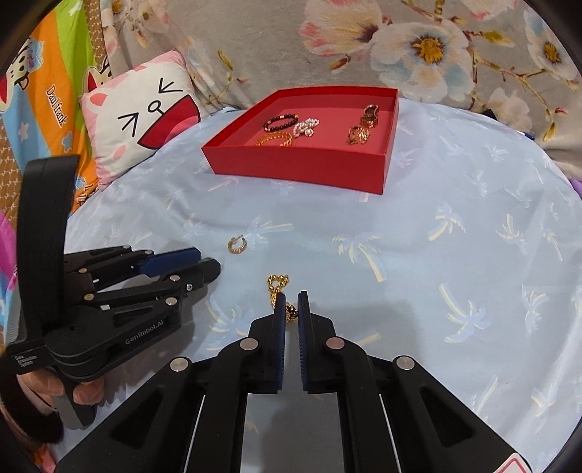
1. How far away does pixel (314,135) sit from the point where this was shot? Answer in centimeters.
approx. 32.1 cm
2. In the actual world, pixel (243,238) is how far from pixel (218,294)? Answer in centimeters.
approx. 6.0 cm
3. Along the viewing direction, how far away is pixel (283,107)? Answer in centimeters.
approx. 41.5 cm
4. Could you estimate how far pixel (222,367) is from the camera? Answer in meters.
approx. 0.062 m
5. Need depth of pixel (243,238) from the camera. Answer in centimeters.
approx. 20.7 cm
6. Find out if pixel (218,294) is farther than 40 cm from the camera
no
